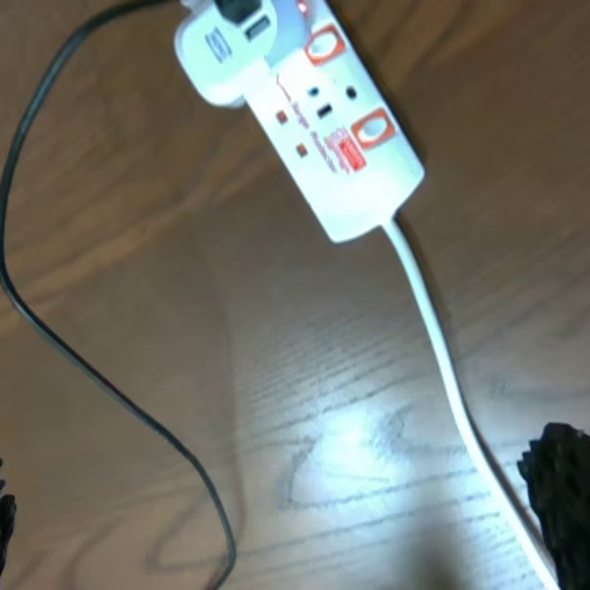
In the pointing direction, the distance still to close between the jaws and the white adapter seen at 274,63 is 233 mm.
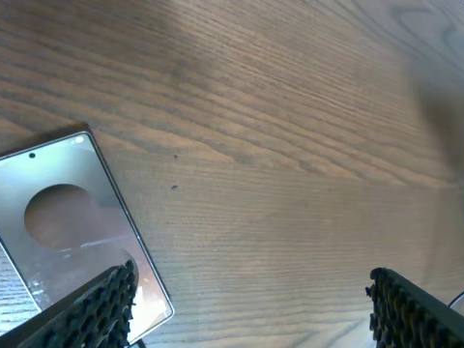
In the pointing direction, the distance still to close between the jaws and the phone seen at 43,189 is 115 mm.
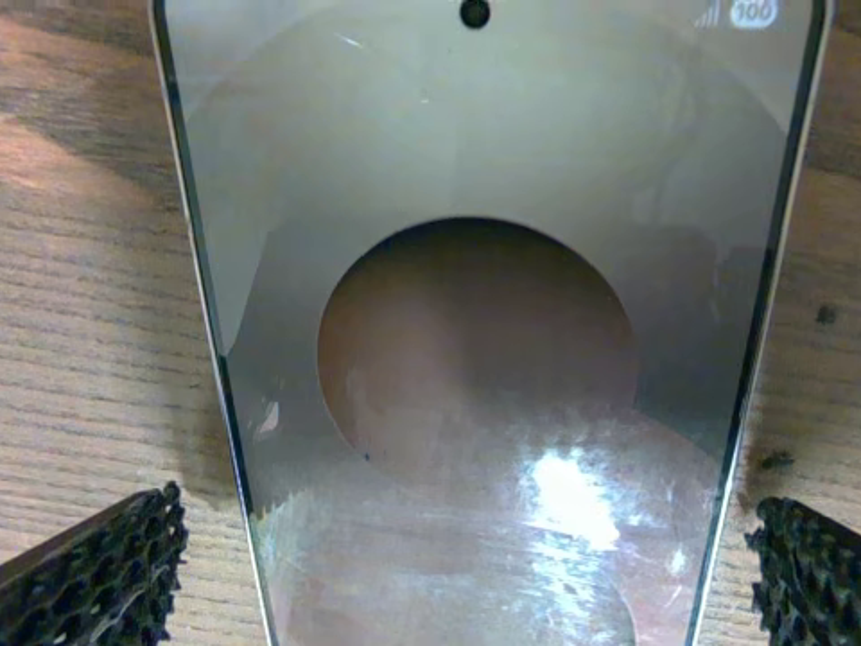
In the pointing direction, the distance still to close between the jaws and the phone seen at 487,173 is 11 mm.
